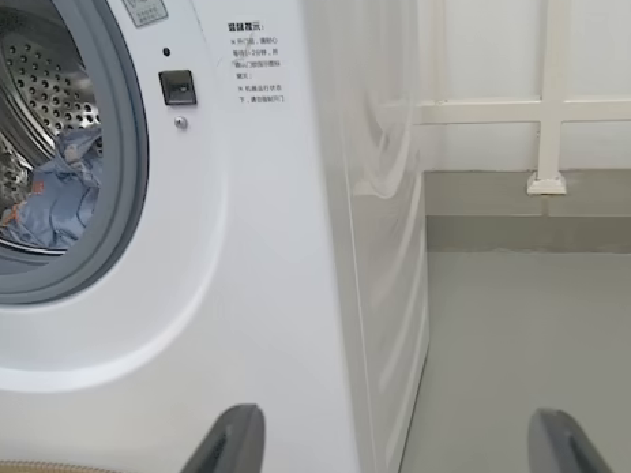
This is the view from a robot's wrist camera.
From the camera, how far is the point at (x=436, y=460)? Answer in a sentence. The point at (x=436, y=460) appears at a camera distance of 749 mm.
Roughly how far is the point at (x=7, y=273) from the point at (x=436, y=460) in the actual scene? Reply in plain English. Straight-line distance, the point at (x=7, y=273) to the point at (x=436, y=460): 485 mm.
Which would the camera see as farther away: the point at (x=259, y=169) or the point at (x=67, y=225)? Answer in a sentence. Out of the point at (x=259, y=169) and the point at (x=67, y=225), the one further from the camera is the point at (x=67, y=225).
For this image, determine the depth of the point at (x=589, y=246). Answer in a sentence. The depth of the point at (x=589, y=246) is 1195 mm.
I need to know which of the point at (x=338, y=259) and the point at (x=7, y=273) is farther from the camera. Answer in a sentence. Between the point at (x=7, y=273) and the point at (x=338, y=259), the one that lies farther from the camera is the point at (x=7, y=273).
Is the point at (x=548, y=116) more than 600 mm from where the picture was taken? Yes.
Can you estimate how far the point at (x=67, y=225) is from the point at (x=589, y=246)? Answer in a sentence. The distance separating the point at (x=589, y=246) and the point at (x=67, y=225) is roughly 906 mm.
